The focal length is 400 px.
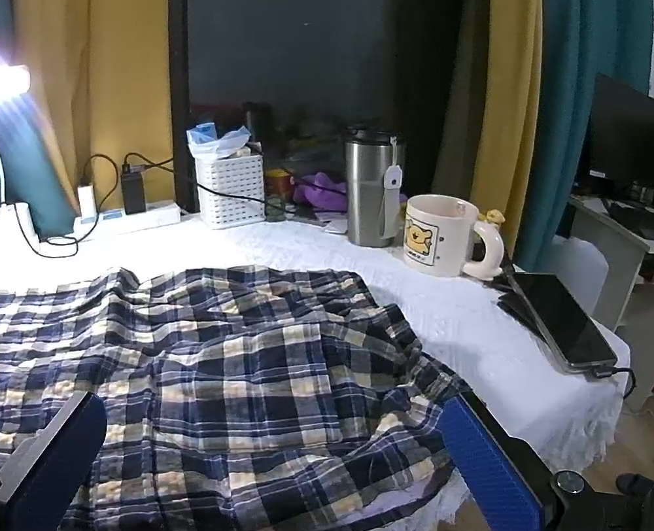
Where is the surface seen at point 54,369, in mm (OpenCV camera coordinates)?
(-210, 81, 254)

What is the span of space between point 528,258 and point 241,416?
0.869 meters

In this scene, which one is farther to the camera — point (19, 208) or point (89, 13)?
point (19, 208)

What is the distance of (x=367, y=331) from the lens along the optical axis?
1.068ft

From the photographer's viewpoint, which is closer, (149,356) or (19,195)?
(149,356)

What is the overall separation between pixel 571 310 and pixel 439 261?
0.180 m

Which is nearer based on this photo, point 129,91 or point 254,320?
point 254,320

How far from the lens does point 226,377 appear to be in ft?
0.909

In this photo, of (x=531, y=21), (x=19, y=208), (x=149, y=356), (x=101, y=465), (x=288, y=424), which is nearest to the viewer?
(x=101, y=465)

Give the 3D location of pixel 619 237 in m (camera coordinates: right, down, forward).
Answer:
(0.794, -0.083, 0.876)

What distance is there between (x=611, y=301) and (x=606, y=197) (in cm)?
40.1

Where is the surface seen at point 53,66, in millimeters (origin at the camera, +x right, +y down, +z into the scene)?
(-407, -316, 459)

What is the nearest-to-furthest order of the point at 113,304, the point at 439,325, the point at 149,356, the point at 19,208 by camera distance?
the point at 149,356
the point at 113,304
the point at 439,325
the point at 19,208

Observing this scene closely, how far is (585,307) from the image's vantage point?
96.4cm

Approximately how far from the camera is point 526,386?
1.064ft

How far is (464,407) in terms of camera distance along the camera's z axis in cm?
10.1

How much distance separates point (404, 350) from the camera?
1.091ft

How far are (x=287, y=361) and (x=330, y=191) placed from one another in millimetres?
404

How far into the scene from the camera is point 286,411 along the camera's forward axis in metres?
0.258

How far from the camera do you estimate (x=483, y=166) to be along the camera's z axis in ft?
2.573

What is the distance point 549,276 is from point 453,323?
0.544ft

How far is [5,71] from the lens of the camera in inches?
13.96

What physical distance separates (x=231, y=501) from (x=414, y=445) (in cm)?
11.0
